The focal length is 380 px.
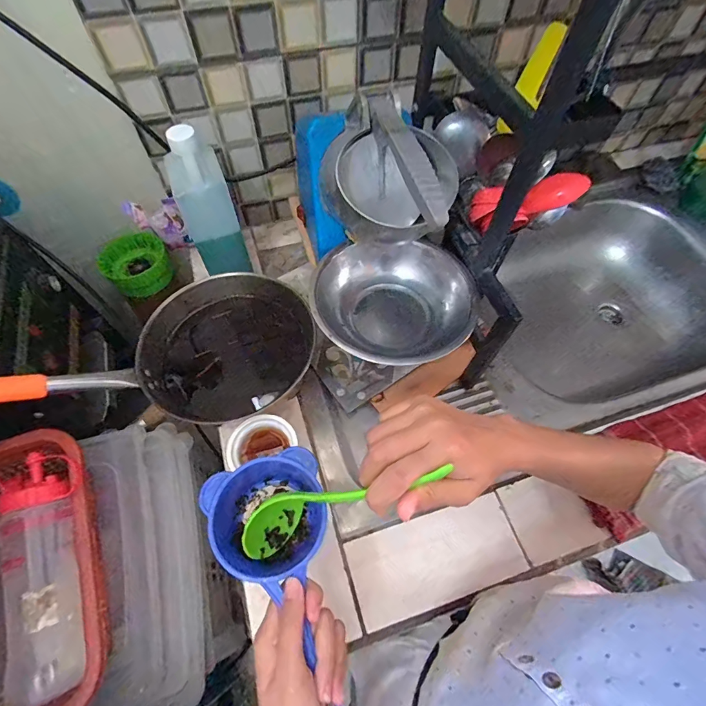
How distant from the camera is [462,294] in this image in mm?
447

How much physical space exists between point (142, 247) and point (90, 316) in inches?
5.39

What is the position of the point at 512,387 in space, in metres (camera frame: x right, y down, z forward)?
(0.225, 0.049, 0.540)

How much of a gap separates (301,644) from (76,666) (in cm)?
23.6

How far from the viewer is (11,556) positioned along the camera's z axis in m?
0.34

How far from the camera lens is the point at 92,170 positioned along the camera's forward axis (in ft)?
1.72

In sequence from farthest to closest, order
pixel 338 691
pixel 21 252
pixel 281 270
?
pixel 281 270 → pixel 21 252 → pixel 338 691

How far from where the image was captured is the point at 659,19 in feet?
1.87

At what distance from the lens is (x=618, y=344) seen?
808 millimetres

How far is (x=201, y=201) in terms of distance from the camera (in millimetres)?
455

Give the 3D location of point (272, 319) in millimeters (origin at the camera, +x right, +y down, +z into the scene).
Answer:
(-105, -44, 500)

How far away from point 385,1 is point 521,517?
2.066 ft

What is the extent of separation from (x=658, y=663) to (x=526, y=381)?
1.217 ft

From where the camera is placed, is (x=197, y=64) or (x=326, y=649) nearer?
(x=326, y=649)

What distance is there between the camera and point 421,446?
24.5 cm

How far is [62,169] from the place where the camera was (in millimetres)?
509

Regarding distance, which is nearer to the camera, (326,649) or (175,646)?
(326,649)

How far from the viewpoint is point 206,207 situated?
1.522 feet

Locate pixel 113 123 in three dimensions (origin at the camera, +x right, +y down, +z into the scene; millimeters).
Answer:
(-305, -292, 486)

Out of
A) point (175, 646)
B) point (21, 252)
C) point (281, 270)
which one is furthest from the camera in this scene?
point (281, 270)

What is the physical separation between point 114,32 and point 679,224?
90.1cm

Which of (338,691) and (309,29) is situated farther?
(309,29)

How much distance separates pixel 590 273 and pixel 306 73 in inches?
26.94
